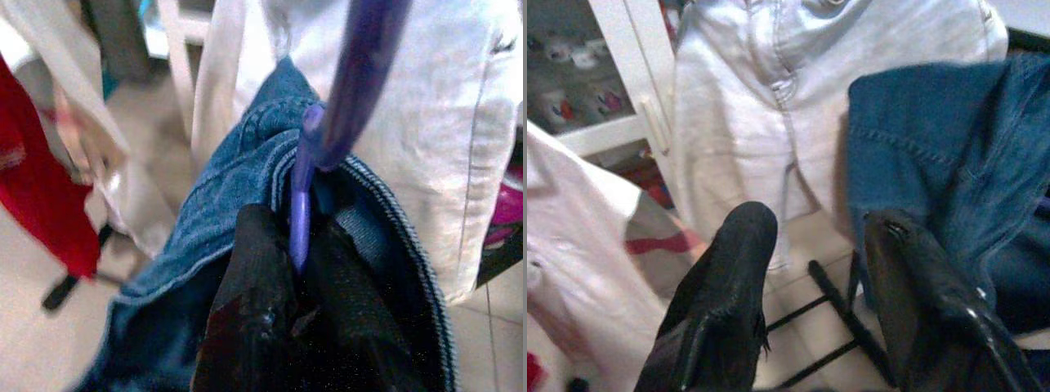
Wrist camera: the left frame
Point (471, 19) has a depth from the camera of seventeen centimetres.
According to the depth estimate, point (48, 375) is seventy-four centimetres from the camera.
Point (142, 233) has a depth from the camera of fifty-seven centimetres.
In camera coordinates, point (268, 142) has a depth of eleven centimetres.
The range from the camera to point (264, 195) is ten centimetres.
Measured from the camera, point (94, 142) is thirty-four centimetres away.
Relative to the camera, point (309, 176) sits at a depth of eight centimetres.
